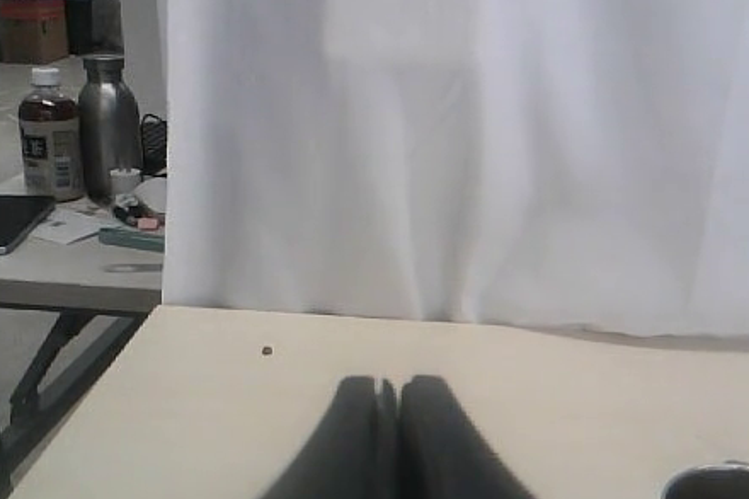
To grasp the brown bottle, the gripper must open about 0.2 ft.
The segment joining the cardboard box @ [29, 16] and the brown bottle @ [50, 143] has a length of 13.5 ft.
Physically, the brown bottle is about 0.5 ft in length.
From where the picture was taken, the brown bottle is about 3.4 ft away.
